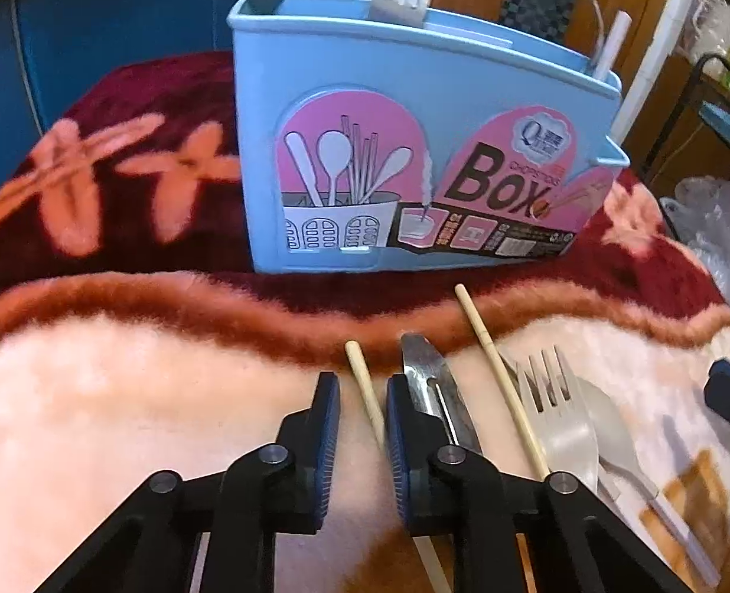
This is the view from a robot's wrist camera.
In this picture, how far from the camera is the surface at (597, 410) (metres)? 0.132 metres
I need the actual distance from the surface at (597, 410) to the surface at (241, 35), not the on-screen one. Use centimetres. 19.2 centimetres
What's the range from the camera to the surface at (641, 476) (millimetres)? 114 millimetres
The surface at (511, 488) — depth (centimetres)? 6.8 centimetres
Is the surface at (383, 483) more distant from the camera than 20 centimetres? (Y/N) N
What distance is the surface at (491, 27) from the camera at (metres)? 0.130 metres
